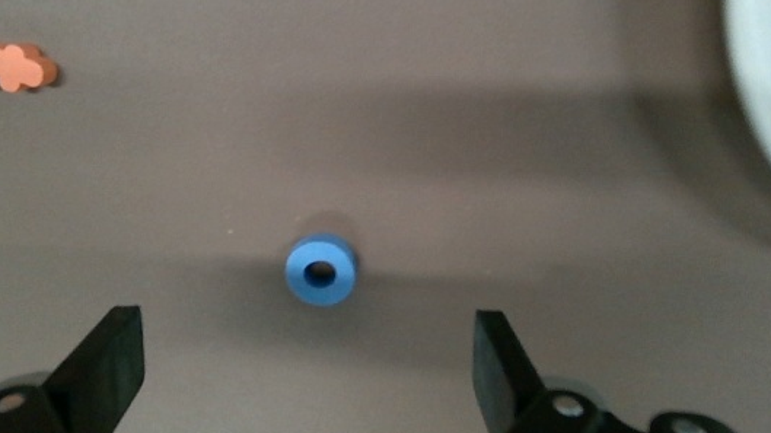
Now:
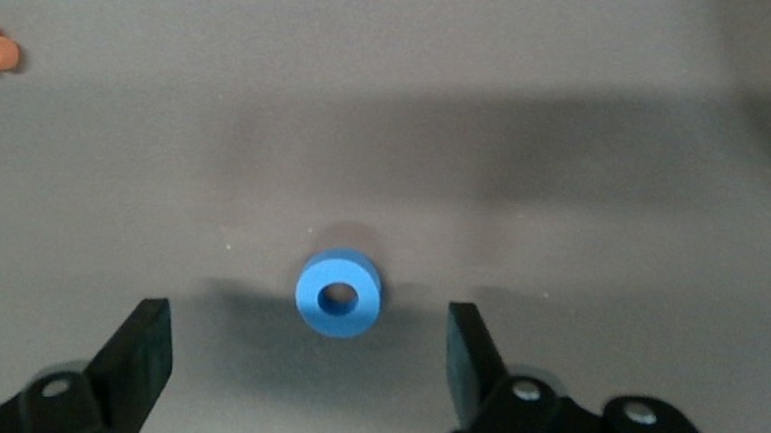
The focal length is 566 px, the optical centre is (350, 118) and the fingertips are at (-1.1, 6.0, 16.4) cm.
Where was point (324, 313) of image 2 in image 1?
[309, 285]
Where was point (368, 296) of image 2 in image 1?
[344, 272]
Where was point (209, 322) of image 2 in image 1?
[211, 294]
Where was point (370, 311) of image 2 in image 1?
[347, 284]
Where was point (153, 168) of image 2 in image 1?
[168, 164]
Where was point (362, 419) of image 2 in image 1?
[341, 372]
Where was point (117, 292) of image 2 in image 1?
[135, 268]
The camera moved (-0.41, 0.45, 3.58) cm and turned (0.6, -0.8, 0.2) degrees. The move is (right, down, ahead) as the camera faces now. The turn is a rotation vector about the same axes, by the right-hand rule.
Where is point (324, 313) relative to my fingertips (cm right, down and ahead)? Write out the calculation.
Same point in image 1: (309, 285)
Lens distortion: small
With the camera's turn undone = (309, 285) rotated by (-0.6, 0.8, -0.2) degrees = (317, 291)
Disparity in y = 291 - 313 = -22 px
Pixels from centre = 291 - 118 = 173 px
Depth = (focal length · move down - pixels from centre · move ahead) / disparity = (566 · 0.45 - 173 · 3.58) / (-22) = (254.7 - 619.34) / (-22) = -364.64 / (-22) = 16.6 cm
Right of the camera = (x - centre x) · depth / focal length = (324 - 350) · 16.6 / 566 = -0.8 cm
Down from the camera = (y - centre y) · depth / focal length = (313 - 118) · 16.6 / 566 = 5.7 cm
From the fingertips = (right, down, depth) - fingertips = (-0.8, 5.7, 16.6) - (-1.1, 6.0, 16.4) = (0.3, -0.3, 0.2) cm
Between the fingers? yes
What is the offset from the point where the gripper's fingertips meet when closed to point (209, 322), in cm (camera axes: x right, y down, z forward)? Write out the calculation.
Same point in image 1: (211, 294)
Lens distortion: small
With the camera's turn undone = (211, 294) rotated by (-0.6, 0.8, -0.2) degrees = (220, 300)
Disparity in y = 300 - 322 = -22 px
Pixels from centre = 300 - 118 = 182 px
Depth = (focal length · move down - pixels from centre · move ahead) / disparity = (566 · 0.45 - 182 · 3.58) / (-22) = (254.7 - 651.56) / (-22) = -396.86 / (-22) = 18.0 cm
Right of the camera = (x - centre x) · depth / focal length = (209 - 350) · 18.0 / 566 = -4.5 cm
Down from the camera = (y - centre y) · depth / focal length = (322 - 118) · 18.0 / 566 = 6.5 cm
From the fingertips = (right, down, depth) - fingertips = (-4.5, 6.5, 18.0) - (-1.1, 6.0, 16.4) = (-3.4, 0.5, 1.6) cm
Between the fingers? no
